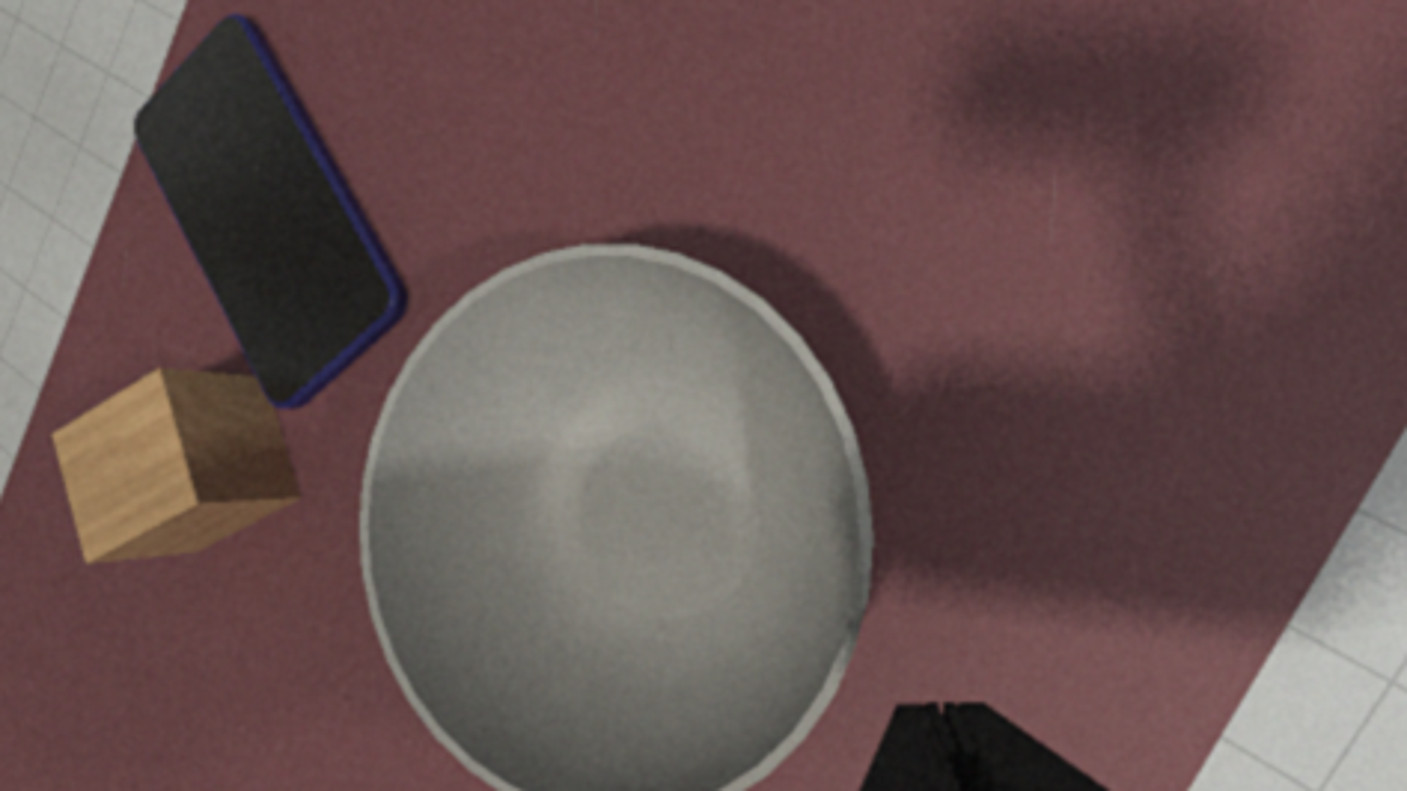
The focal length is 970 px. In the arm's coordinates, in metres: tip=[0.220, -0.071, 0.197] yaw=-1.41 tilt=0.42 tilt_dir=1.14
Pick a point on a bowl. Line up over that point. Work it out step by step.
Bowl: pixel (617, 533)
Where the gripper would land: (1007, 629)
Gap right in the image ~ -0.115 m
Gap up in the image ~ 0.026 m
Image right, in the arm's axes = (cos(yaw), sin(yaw)) = (cos(-1.41), sin(-1.41)) = (0.160, -0.987)
Image up, in the arm's axes = (-sin(yaw), cos(yaw)) = (0.987, 0.160)
Move = gap right * image right + gap up * image up = -0.115 * (0.160, -0.987) + 0.026 * (0.987, 0.160) = (0.007, 0.118) m
Target = tip + move = (0.220, -0.071) + (0.007, 0.118) = (0.227, 0.047) m
Length of the move = sqrt(0.007**2 + 0.118**2) = 0.118 m
Already lined up (within 0.02 m)? 0.118 >= 0.02, so no
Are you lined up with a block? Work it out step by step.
Block: pixel (174, 465)
Where the gripper would land: (1007, 629)
Gap right in the image ~ -0.256 m
Gap up in the image ~ 0.049 m
Image right, in the arm's axes = (cos(yaw), sin(yaw)) = (cos(-1.41), sin(-1.41)) = (0.160, -0.987)
Image up, in the arm's axes = (-sin(yaw), cos(yaw)) = (0.987, 0.160)
Move = gap right * image right + gap up * image up = -0.256 * (0.160, -0.987) + 0.049 * (0.987, 0.160) = (0.007, 0.261) m
Target = tip + move = (0.220, -0.071) + (0.007, 0.261) = (0.227, 0.190) m
Length of the move = sqrt(0.007**2 + 0.261**2) = 0.261 m
Lined up (within 0.02 m)? 0.261 >= 0.02, so no
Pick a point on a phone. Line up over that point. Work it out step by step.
Phone: pixel (269, 215)
Where the gripper would land: (1007, 629)
Gap right in the image ~ -0.253 m
Gap up in the image ~ 0.138 m
Image right, in the arm's axes = (cos(yaw), sin(yaw)) = (cos(-1.41), sin(-1.41)) = (0.160, -0.987)
Image up, in the arm's axes = (-sin(yaw), cos(yaw)) = (0.987, 0.160)
Move = gap right * image right + gap up * image up = -0.253 * (0.160, -0.987) + 0.138 * (0.987, 0.160) = (0.096, 0.272) m
Target = tip + move = (0.220, -0.071) + (0.096, 0.272) = (0.316, 0.201) m
Length of the move = sqrt(0.096**2 + 0.272**2) = 0.288 m
Already lined up (within 0.02 m)? 0.288 >= 0.02, so no
